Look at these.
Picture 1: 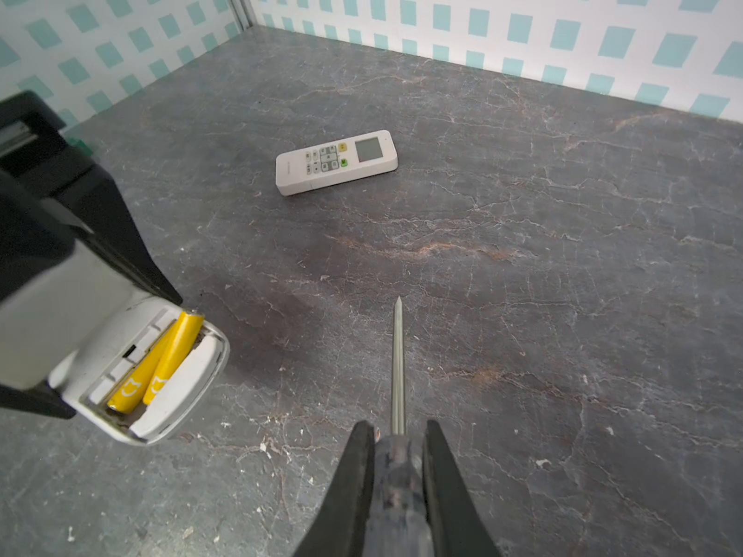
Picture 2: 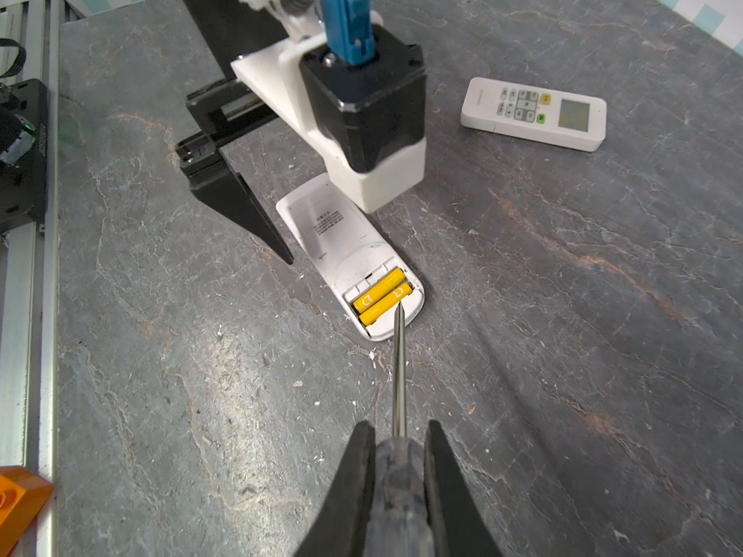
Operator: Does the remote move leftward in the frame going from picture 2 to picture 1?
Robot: yes
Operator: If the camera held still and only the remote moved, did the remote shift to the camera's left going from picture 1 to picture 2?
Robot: no
